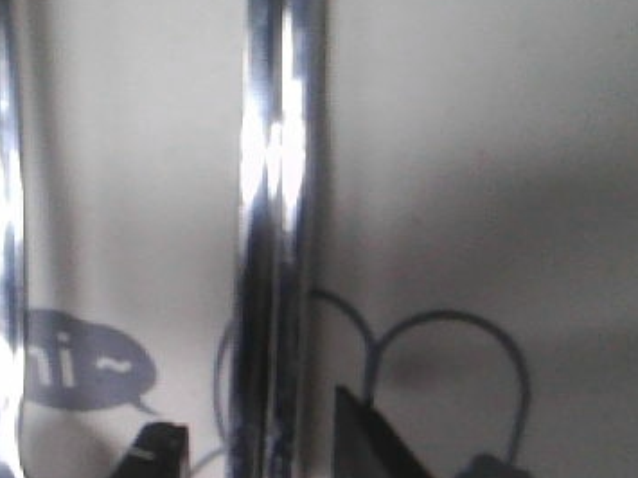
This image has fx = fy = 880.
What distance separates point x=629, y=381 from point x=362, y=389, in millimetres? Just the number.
37

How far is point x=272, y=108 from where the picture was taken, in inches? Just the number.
4.9

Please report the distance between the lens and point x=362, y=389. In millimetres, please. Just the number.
136

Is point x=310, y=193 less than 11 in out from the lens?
yes

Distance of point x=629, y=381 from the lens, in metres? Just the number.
0.127

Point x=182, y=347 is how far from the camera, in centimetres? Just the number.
13.9

